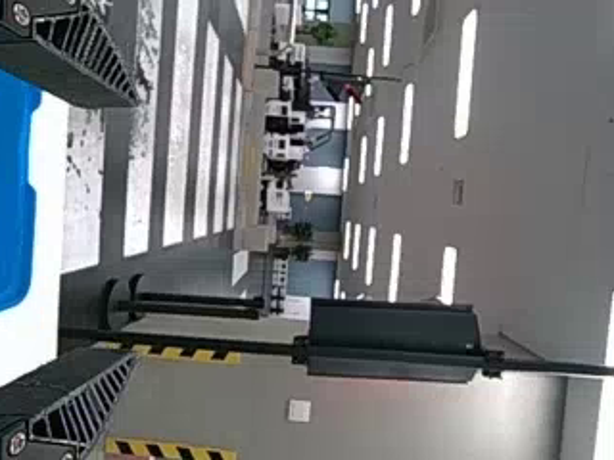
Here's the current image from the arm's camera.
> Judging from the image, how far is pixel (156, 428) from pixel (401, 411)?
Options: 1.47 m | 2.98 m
1.47 m
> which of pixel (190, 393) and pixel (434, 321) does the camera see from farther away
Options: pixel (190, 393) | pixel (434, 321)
pixel (190, 393)
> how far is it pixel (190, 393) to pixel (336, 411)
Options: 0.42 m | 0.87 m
0.87 m
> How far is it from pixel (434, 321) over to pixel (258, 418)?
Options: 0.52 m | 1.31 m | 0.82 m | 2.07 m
1.31 m
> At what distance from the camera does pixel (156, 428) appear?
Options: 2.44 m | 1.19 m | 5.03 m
2.44 m
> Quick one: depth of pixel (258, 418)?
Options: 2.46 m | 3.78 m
2.46 m
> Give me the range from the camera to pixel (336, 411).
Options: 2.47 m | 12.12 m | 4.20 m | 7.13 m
2.47 m
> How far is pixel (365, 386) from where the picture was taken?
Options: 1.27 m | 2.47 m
2.47 m
